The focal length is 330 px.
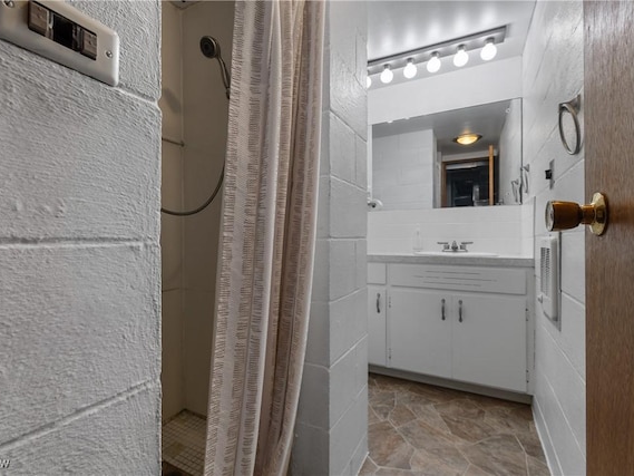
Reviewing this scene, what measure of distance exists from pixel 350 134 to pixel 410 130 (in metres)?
1.54

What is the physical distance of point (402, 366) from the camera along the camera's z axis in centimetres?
216

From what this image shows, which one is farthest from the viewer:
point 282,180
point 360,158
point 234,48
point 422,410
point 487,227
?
point 487,227

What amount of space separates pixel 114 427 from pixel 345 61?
49.1 inches

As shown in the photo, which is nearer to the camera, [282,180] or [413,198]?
[282,180]

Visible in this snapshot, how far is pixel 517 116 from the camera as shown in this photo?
2.30 m

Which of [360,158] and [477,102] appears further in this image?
[477,102]

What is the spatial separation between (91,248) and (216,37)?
1460mm

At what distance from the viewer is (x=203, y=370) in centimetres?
157

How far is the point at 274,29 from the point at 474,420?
6.58ft

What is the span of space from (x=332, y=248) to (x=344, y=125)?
45 cm

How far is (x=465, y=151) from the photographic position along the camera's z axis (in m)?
2.46

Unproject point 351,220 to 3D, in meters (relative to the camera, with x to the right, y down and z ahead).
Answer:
(0.13, -0.07, 1.28)

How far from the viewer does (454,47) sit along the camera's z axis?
7.31 feet

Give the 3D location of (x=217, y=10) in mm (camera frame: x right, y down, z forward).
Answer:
(-459, -1048, 1503)

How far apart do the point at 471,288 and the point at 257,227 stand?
64.5 inches

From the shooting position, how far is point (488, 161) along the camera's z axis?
241 centimetres

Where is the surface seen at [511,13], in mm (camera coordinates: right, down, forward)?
(1120, -1291, 1948)

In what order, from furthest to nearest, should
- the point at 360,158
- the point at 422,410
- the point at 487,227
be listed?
the point at 487,227
the point at 422,410
the point at 360,158

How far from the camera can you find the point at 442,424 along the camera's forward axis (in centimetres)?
175

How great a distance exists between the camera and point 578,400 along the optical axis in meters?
1.03

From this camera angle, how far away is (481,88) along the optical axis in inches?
94.7

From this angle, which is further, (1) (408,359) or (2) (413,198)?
(2) (413,198)
